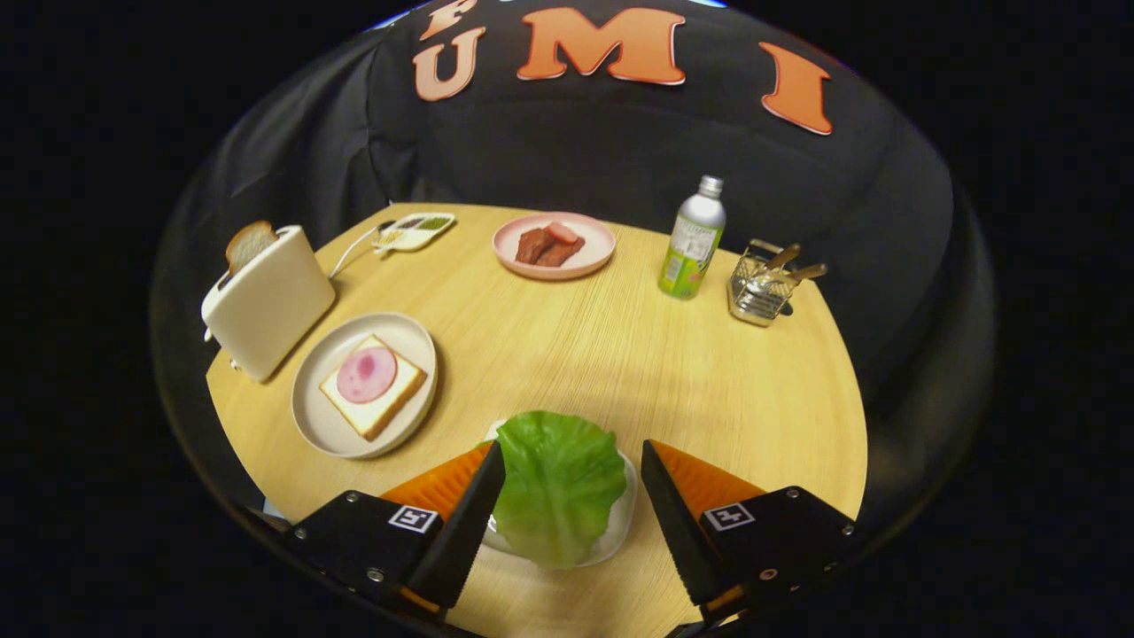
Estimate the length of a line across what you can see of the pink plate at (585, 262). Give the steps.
Physical span ≈ 19.9 cm
Opposite edges: (493, 245), (614, 245)
Apparent span = 614 − 493 = 121 px
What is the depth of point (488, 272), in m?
0.42
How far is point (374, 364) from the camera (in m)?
0.25
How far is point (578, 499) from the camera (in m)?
0.17
